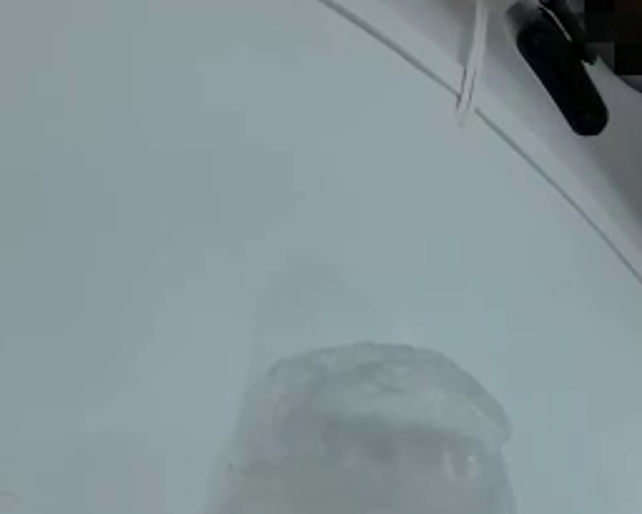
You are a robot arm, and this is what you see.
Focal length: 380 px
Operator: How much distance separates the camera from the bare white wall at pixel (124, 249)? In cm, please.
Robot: 44.7 cm from the camera.
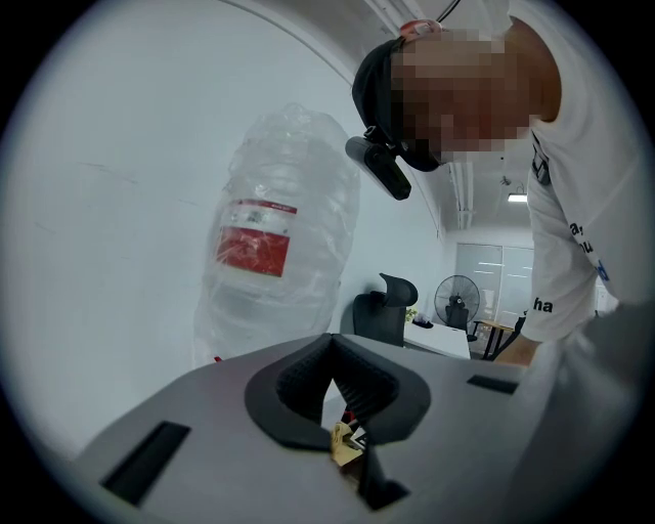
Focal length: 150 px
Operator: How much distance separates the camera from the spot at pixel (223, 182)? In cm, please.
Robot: 31.3 cm from the camera.
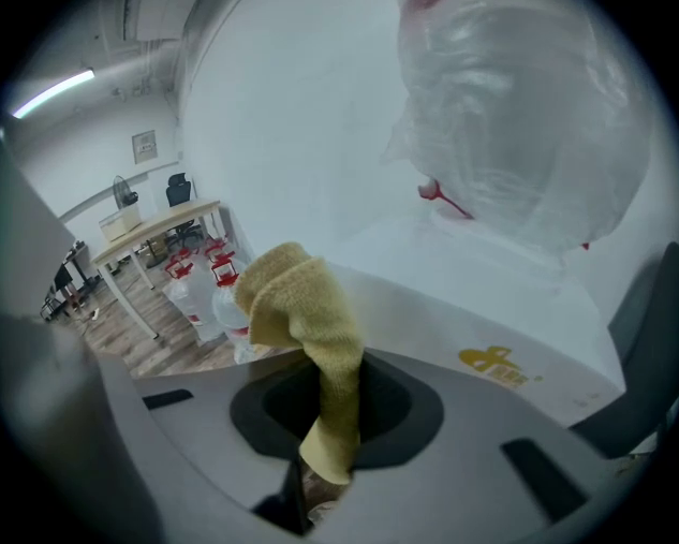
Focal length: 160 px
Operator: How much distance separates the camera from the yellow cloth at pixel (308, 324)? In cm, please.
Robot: 8.2 cm from the camera.
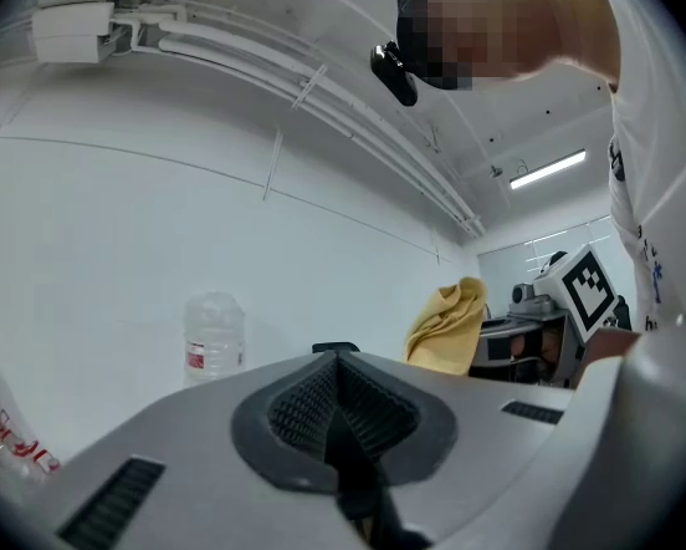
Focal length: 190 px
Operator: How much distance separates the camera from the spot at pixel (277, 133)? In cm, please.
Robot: 123.4 cm from the camera.
